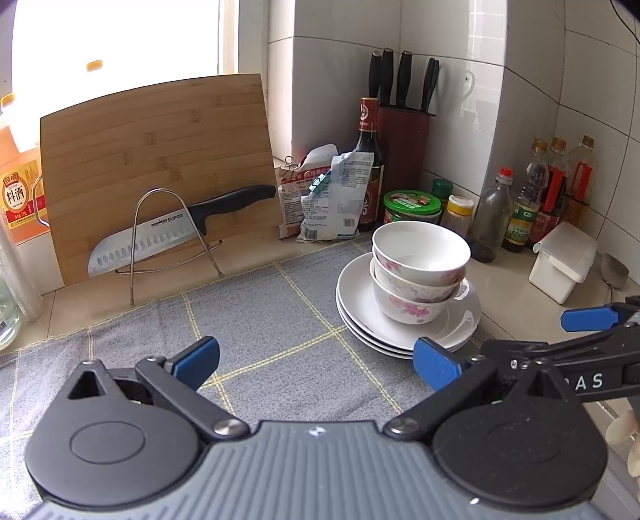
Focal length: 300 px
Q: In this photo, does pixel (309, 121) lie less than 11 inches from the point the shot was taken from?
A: No.
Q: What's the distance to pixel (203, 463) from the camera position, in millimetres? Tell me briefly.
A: Pixel (203, 463) has a depth from the camera of 46 millimetres.
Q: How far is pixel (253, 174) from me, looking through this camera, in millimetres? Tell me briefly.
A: In camera coordinates, pixel (253, 174) has a depth of 422 millimetres.
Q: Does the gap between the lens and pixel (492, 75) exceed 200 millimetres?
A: Yes.
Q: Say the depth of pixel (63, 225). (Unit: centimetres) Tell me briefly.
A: Seen from the camera, pixel (63, 225) lies at a depth of 29.3 centimetres.
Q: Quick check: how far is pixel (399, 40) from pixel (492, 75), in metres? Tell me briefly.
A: The 3D distance between pixel (399, 40) and pixel (492, 75) comes to 0.227 metres.
